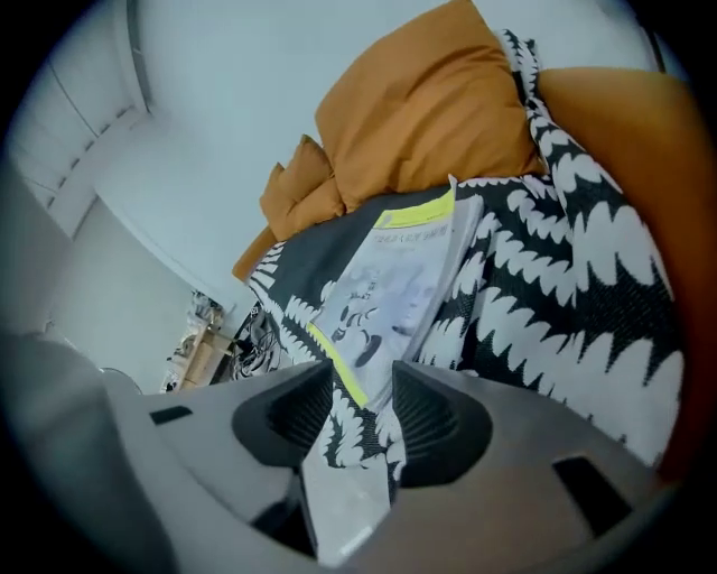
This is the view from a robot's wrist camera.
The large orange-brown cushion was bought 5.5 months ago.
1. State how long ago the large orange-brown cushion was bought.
5.5 months ago
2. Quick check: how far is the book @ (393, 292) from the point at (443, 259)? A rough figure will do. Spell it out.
Three inches.
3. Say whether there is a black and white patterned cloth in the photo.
Yes, there is a black and white patterned cloth.
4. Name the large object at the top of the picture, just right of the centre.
It is an orange-brown cushion.
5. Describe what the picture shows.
A gripper reaches towards a white and yellow packet or magazine lying on a black and white patterned cloth, with orange-brown cushions behind it and a pale wall in the background.
